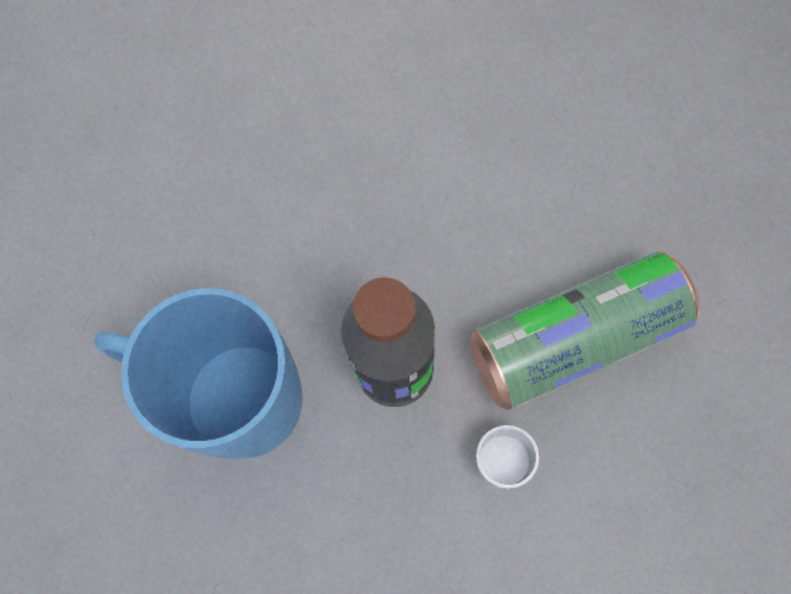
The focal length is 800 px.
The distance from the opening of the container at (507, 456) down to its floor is 23 mm.
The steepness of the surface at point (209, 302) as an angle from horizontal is 89°.
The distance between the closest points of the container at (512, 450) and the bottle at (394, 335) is 47 mm.
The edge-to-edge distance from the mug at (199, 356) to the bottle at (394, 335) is 31 mm.
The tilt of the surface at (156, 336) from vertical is 1°.
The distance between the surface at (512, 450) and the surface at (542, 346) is 72 mm.
